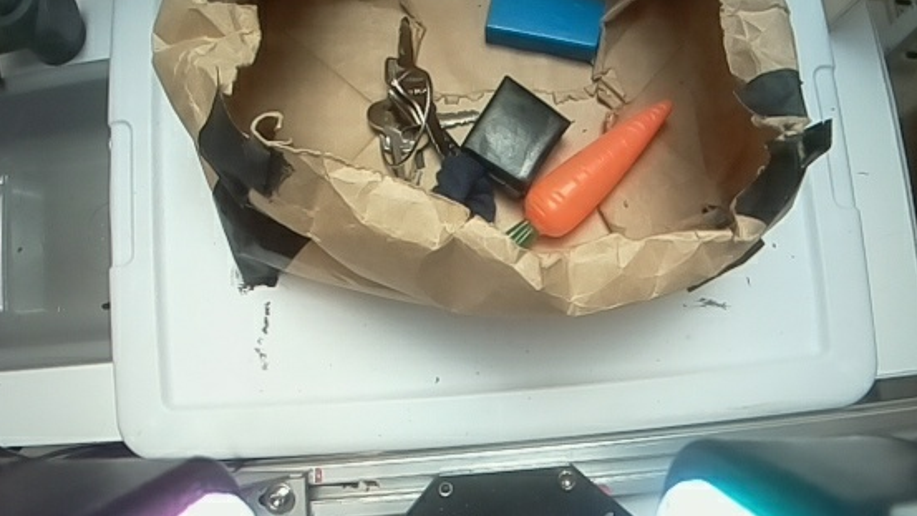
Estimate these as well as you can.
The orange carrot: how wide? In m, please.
0.026 metres.
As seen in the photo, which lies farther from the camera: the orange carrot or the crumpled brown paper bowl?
The orange carrot.
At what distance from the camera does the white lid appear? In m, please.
0.299 metres.
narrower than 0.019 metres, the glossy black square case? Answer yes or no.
No.
